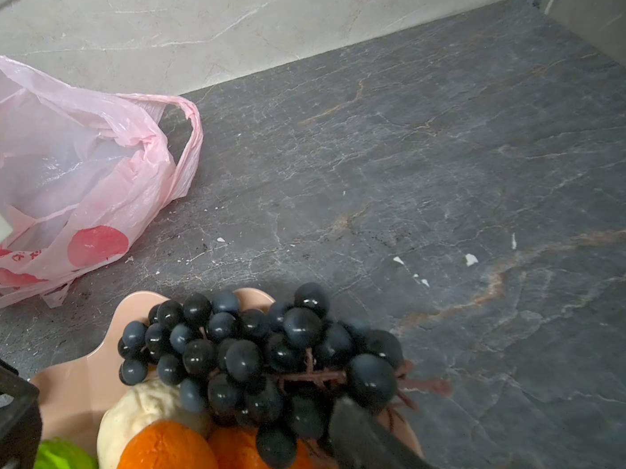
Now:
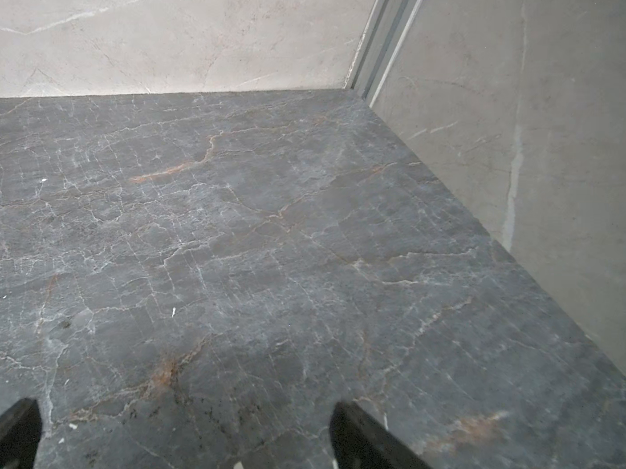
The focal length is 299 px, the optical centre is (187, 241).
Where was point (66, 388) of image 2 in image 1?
[285, 231]
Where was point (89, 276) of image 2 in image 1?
[284, 181]
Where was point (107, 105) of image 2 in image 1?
[269, 77]
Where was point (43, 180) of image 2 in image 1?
[239, 134]
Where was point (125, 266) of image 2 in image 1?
[306, 173]
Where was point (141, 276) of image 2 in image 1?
[318, 177]
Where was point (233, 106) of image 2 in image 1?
[378, 50]
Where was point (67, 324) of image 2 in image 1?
[277, 204]
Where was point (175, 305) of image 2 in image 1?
[345, 189]
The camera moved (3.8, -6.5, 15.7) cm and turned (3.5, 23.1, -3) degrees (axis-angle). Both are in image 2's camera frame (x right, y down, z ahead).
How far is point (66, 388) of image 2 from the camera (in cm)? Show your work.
In image 1: (285, 231)
Lens distortion: small, but non-square pixels can throw off triangulation
Depth ≈ 16.6 cm
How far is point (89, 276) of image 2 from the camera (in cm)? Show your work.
In image 1: (284, 181)
Lens distortion: small
Without the rotation = (284, 181) rotated by (-3.5, -23.1, 3) degrees = (162, 204)
Parallax in x = 162 - 89 = 73 px
Pixels from centre = 162 - 187 = -25 px
Depth = (focal length · move right - pixels from centre · move ahead) / parallax = (299 · 3.8 - (-25) · 15.7) / 73 = (1136.2 - (-392.5)) / 73 = 1528.7 / 73 = 20.9 cm
